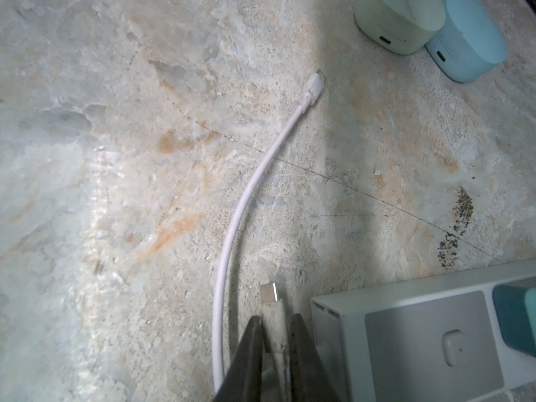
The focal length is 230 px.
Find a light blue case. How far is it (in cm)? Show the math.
Position in the image: (466, 48)
Opposite edges: (446, 16), (486, 72)
Apparent span = √((486 − 446)² + (72 − 16)²) = 69 px
True span ≈ 4.8 cm
Distance from the camera = focal length × true span / apparent span = 230 × 4.8 / 69 = 16.0 cm
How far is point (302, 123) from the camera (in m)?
0.138
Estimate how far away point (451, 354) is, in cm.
9.9
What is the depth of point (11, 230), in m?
0.094
